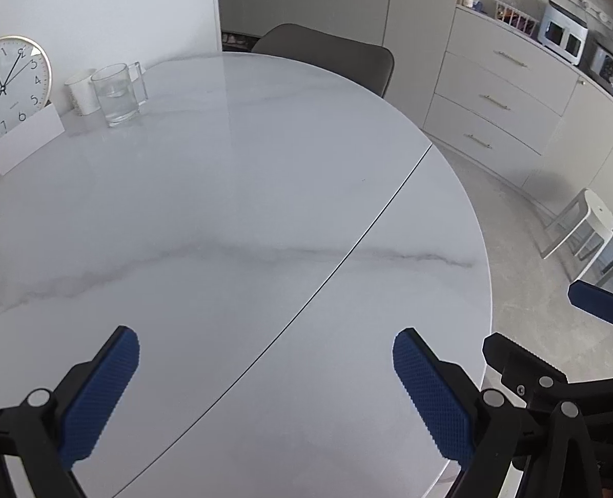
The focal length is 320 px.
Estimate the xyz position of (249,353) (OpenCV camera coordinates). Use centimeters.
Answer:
(-6.0, 11.4, 32.5)

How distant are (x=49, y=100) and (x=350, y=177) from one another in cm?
76.3

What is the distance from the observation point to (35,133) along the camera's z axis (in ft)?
1.595

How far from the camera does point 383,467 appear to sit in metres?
0.263

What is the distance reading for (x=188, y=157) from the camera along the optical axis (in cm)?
50.4

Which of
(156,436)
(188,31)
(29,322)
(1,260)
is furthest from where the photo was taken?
(188,31)

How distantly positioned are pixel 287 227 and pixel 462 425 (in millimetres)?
376

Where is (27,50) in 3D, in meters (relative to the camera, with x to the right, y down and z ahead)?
(-0.613, -0.463, 0.391)

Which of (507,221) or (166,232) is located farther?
(507,221)

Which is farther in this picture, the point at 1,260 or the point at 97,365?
the point at 1,260

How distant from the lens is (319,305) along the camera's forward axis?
368mm

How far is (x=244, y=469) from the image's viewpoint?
0.252 m

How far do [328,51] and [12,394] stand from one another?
1007 millimetres

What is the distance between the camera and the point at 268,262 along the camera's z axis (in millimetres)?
396

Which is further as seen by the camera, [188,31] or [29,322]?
[188,31]

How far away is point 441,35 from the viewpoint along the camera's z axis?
1.406 metres

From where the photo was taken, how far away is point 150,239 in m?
0.398

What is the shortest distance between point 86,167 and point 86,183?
0.168 feet

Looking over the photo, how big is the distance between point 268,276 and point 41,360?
1.048 ft

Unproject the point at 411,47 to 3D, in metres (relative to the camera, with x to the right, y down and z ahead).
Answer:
(0.685, -1.218, 1.575)

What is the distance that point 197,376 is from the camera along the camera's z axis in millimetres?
303

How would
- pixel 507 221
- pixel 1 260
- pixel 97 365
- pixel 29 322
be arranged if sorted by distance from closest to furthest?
pixel 97 365 < pixel 29 322 < pixel 1 260 < pixel 507 221

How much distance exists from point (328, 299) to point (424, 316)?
0.125m
